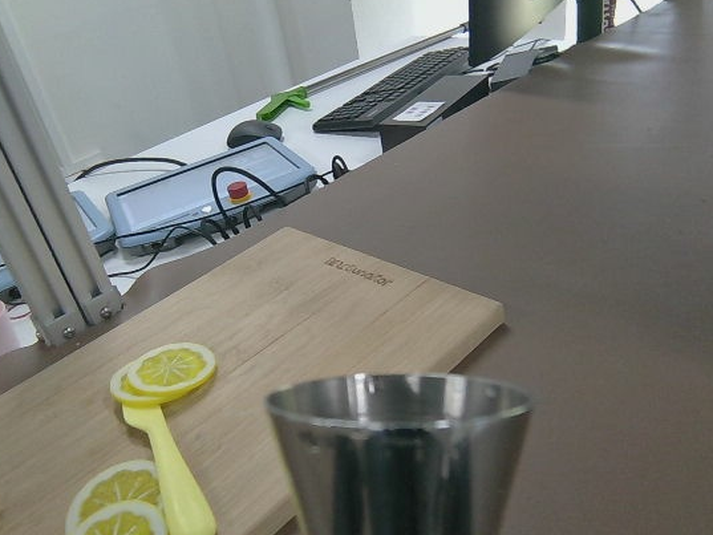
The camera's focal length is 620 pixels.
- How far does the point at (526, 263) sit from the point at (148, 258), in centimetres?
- The distance is about 53.8 centimetres.
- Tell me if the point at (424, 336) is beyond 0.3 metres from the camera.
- Yes.
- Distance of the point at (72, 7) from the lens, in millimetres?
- Close to 2276 millimetres.
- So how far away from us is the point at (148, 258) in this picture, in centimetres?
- Roughly 83.3 centimetres.
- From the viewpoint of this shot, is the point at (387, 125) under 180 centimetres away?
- Yes.
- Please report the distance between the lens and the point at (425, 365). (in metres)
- The point at (425, 365) sits about 0.386 metres away.
